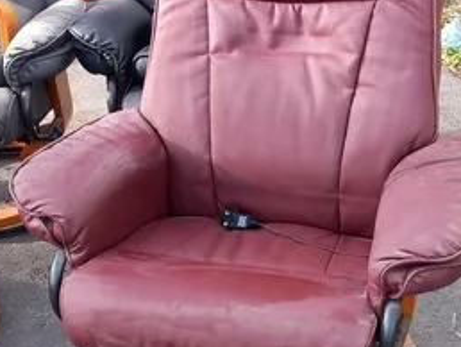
### Camera distance of the padded chair armrest near (426,222) in m?
Its depth is about 1.92 meters.

